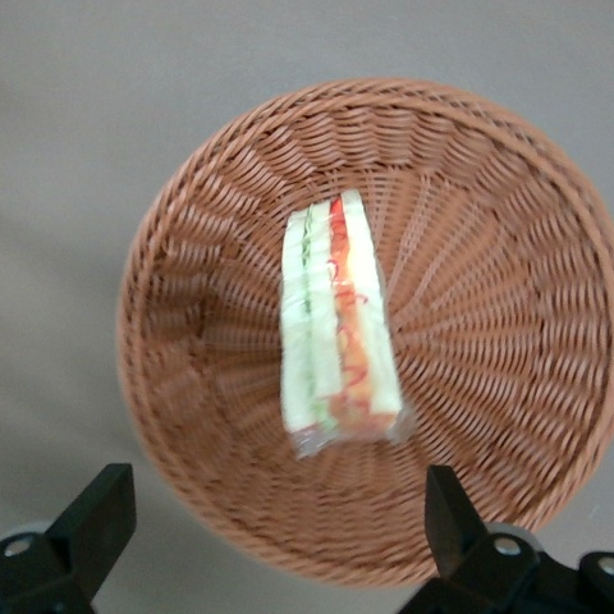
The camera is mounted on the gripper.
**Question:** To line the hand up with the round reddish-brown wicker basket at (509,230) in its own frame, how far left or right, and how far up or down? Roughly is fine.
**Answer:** right by 5 inches; up by 3 inches

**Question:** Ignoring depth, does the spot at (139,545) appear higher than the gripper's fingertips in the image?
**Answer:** no

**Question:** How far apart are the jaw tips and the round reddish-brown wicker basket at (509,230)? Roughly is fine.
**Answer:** about 9 inches

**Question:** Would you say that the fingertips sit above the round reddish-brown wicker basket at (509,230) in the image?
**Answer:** no

